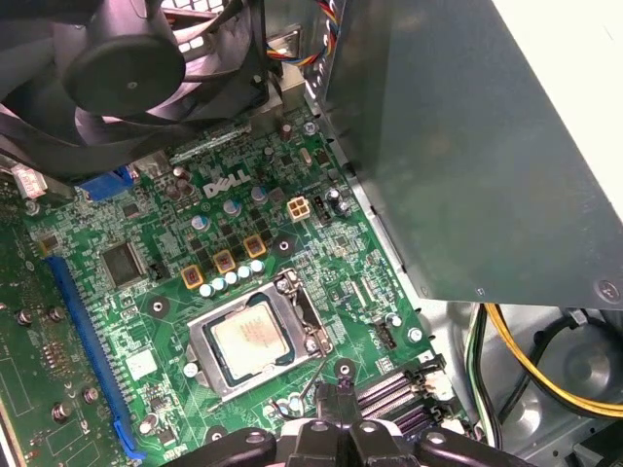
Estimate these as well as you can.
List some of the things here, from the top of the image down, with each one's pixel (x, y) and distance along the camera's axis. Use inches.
- multicolored wire bundle: [334, 28], 6.4 in
- black cooling fan: [89, 89], 4.6 in
- green computer motherboard: [214, 290], 8.2 in
- silver CPU processor: [238, 346], 7.9 in
- yellow and black cable: [586, 407], 6.5 in
- multicolored wire bundle: [492, 427], 8.1 in

